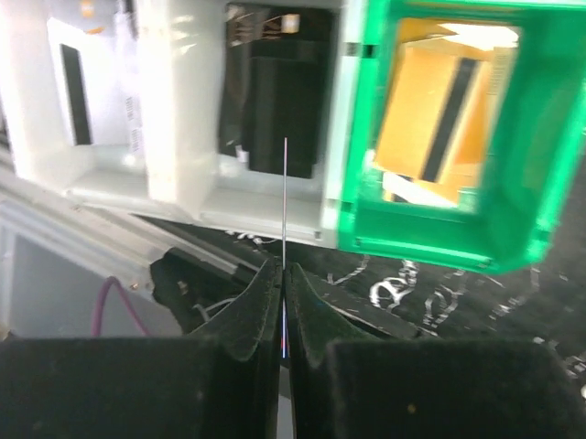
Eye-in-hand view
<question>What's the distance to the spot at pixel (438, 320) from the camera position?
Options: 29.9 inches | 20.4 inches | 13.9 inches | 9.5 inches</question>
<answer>13.9 inches</answer>
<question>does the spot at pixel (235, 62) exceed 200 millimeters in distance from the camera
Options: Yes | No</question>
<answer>Yes</answer>
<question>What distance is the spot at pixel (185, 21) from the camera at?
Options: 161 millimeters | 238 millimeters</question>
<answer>238 millimeters</answer>
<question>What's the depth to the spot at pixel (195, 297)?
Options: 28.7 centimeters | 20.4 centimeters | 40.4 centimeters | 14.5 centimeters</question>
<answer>40.4 centimeters</answer>
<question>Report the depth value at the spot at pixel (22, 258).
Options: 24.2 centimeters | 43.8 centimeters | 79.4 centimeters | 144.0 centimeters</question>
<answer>43.8 centimeters</answer>
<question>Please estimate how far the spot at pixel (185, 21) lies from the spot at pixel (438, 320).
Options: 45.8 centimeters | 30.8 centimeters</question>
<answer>30.8 centimeters</answer>
